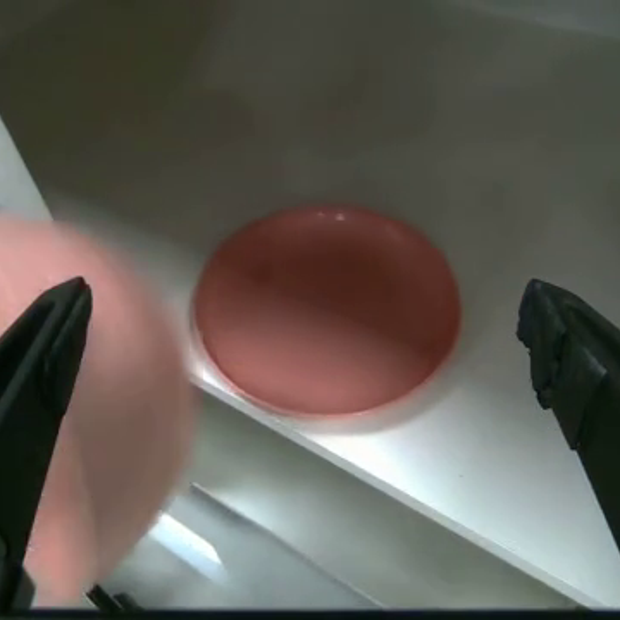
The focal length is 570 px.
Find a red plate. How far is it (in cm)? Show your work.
Position in the image: (328, 293)
Edge pixels: (195, 310), (460, 310)
Size in the image = 460 - 195 = 265 px
Real size ≈ 16.4 cm
Depth = focal length × real size / size in the image = 570 × 16.4 / 265 = 35.3 cm
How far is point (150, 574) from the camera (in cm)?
66.9
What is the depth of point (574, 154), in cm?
42.1
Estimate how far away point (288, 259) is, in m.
0.38
